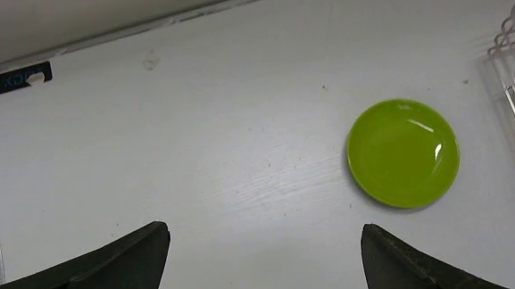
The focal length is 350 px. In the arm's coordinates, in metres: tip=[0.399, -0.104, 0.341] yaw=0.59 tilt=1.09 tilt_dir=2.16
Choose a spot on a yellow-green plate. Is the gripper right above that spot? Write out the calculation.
Yellow-green plate: at (403, 157)
Spot straight below the gripper: (274, 254)
Gap right in the image ~ 0.179 m
Gap up in the image ~ 0.133 m
Image right, in the arm's axes = (cos(yaw), sin(yaw)) = (cos(0.59), sin(0.59)) = (0.831, 0.556)
Image up, in the arm's axes = (-sin(yaw), cos(yaw)) = (-0.556, 0.831)
Move = gap right * image right + gap up * image up = 0.179 * (0.831, 0.556) + 0.133 * (-0.556, 0.831) = (0.075, 0.210) m
Target = tip + move = (0.399, -0.104) + (0.075, 0.210) = (0.474, 0.106) m
Distance to move = sqrt(0.075**2 + 0.210**2) = 0.223 m
Lined up (within 0.02 m)? 0.223 >= 0.02, so no
